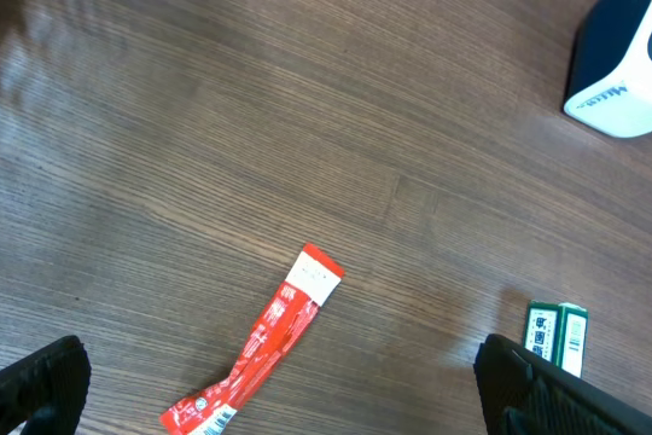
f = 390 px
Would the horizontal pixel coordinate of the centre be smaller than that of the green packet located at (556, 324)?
yes
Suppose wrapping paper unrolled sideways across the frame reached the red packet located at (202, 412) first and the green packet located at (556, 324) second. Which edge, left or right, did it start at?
left
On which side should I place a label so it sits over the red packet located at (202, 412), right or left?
left
